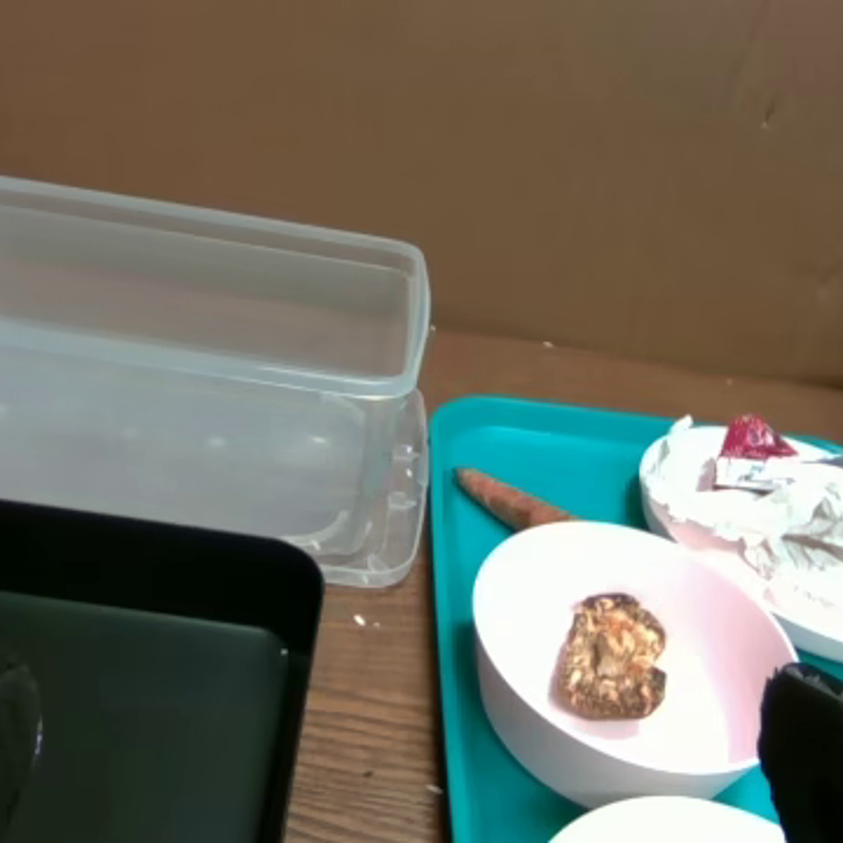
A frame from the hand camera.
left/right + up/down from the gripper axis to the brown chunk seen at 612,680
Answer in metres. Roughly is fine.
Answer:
right: 0.08 metres / down: 0.14 metres
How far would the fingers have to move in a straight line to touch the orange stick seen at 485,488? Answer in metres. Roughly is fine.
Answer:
0.31 metres
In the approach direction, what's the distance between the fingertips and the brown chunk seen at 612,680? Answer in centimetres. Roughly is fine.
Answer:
15 centimetres
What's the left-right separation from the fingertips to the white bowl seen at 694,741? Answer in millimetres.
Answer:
right: 112 millimetres
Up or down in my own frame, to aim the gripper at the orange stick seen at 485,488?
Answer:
down
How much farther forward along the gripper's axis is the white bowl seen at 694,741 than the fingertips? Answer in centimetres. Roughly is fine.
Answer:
14 centimetres
